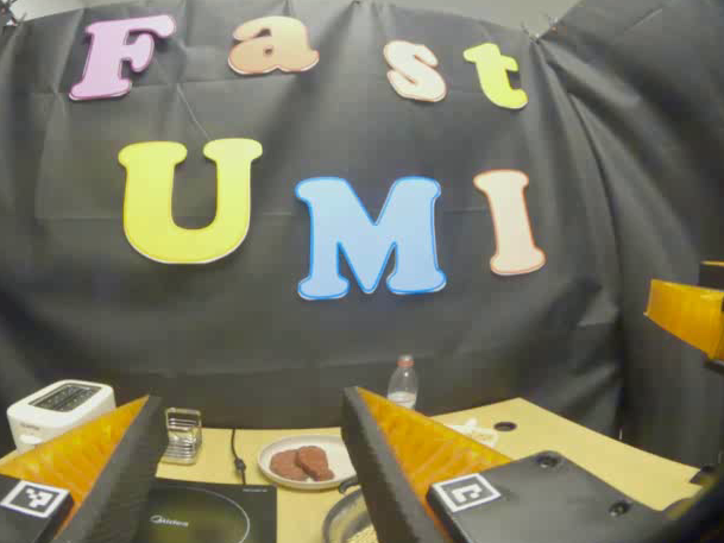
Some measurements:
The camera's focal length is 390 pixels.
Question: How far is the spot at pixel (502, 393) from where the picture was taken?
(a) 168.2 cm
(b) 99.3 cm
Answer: (b)

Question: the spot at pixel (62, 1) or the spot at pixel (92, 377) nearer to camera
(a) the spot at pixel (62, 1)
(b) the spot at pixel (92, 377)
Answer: (b)

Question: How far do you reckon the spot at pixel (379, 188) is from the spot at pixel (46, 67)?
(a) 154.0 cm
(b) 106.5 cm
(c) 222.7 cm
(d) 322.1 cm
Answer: (b)

